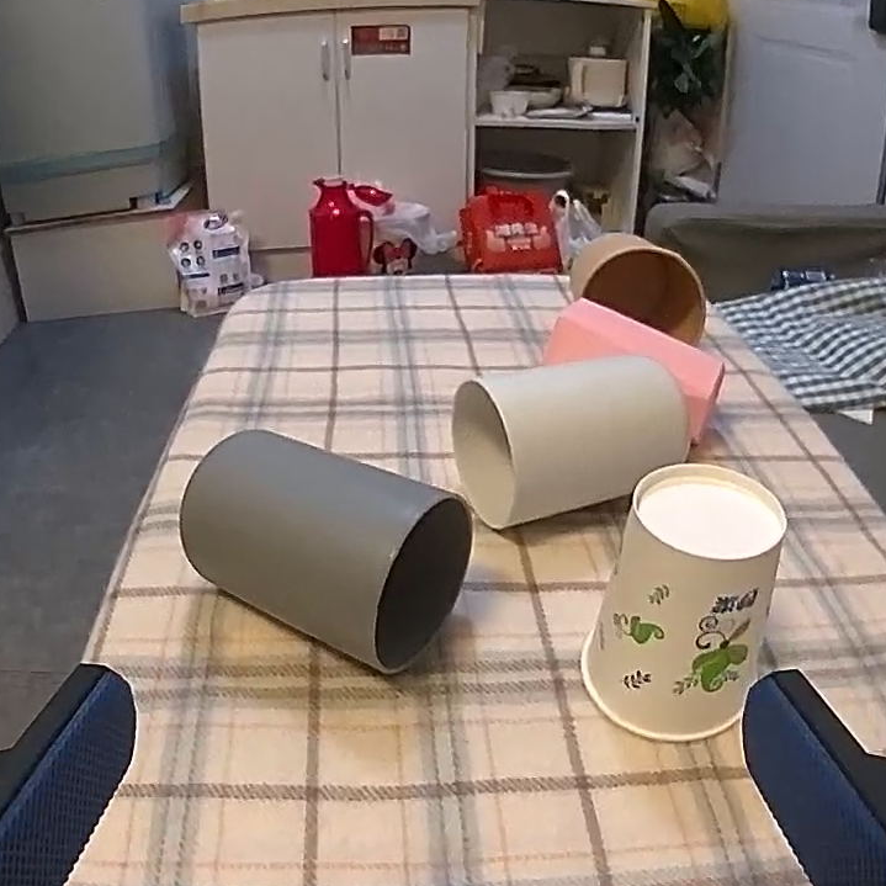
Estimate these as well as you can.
Taking the grey cup at 338,548 as reference, does the white cup at 673,648 lie to the right or left of it in the picture?
right

Is the grey cup at 338,548 too wide to fit between gripper fingers opened all the way to 0.04 metres?
yes

When the white cup at 673,648 is moved over to the brown cup at 625,275, does it end up farther from the camera or closer to it?
farther

Toward the grey cup at 338,548: must the brown cup at 625,275 shift left or right in the frame?
left

